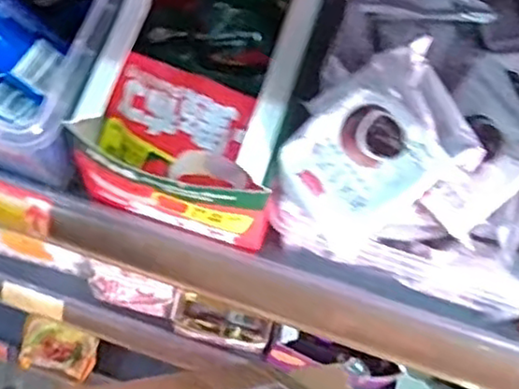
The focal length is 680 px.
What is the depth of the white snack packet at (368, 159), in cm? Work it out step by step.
Endpoints: (280, 196), (442, 83)
True size ≈ 9.7 cm
Apparent size = sqrt((442 - 280)^2 + (196 - 83)^2) = 198 px
Distance from the camera = focal length * true size / apparent size = 680 * 9.7 / 198 = 33.3 cm
